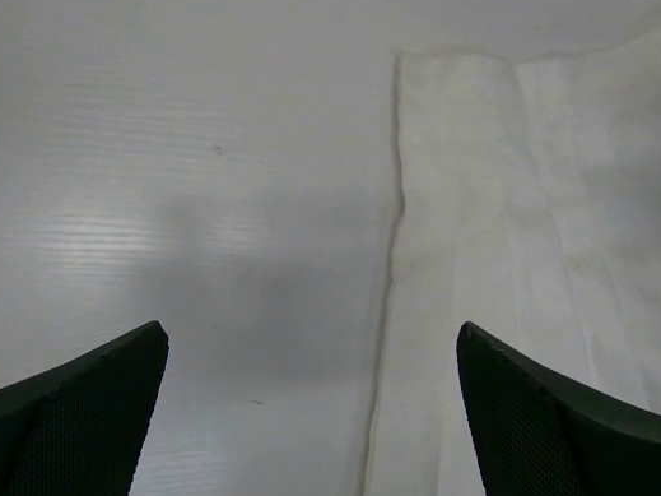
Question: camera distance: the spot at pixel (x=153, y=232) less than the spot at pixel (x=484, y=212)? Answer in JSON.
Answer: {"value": true}

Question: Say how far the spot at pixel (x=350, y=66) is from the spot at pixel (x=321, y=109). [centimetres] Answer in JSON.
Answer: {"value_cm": 3.7}

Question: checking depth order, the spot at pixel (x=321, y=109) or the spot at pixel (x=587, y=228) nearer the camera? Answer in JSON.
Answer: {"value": "spot at pixel (x=321, y=109)"}

